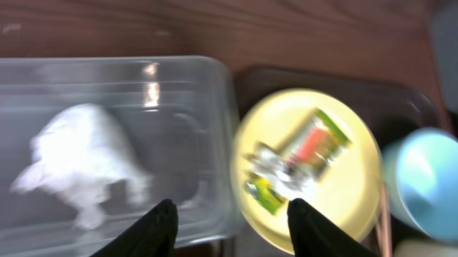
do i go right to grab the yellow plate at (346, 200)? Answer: Yes.
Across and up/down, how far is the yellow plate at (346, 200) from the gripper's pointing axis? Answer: Right 5.6 inches and down 5.1 inches.
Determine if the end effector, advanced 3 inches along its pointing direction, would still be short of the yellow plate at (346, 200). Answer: Yes.
